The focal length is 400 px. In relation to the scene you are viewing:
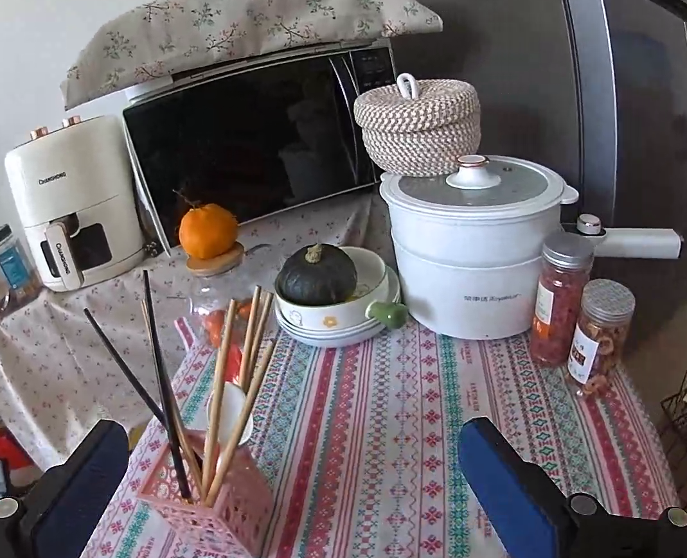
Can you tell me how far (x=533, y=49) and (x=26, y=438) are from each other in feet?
3.962

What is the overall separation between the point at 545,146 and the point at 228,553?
0.708 meters

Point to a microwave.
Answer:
(253, 148)

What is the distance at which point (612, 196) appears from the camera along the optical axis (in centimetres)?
48.8

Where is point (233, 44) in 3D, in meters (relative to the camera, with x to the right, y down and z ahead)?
(-0.145, -0.339, 0.479)

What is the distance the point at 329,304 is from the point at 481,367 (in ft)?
0.646

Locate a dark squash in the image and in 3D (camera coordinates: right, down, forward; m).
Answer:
(319, 273), at (-0.030, -0.006, 0.482)

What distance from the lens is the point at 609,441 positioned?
12.03 inches

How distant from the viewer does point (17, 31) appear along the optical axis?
0.521 m

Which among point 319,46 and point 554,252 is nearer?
point 554,252

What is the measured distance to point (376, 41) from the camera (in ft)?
1.892

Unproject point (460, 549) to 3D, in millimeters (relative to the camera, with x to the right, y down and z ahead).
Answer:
(102, 214, 256)

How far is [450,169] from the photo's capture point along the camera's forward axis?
18.75 inches

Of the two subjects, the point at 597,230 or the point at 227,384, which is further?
the point at 597,230

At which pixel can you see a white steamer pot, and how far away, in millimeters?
(469, 255), 398 millimeters

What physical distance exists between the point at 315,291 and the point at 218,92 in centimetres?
33.0

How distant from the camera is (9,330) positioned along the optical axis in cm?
53.6

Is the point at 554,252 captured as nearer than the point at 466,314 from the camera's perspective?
Yes

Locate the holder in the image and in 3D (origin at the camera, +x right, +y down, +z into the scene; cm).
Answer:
(214, 514), at (-8.2, 15.6, 21.9)

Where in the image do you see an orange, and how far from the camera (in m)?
(208, 228), 0.482 m

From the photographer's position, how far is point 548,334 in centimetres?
39.1

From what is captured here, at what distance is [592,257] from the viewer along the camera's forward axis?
0.340m
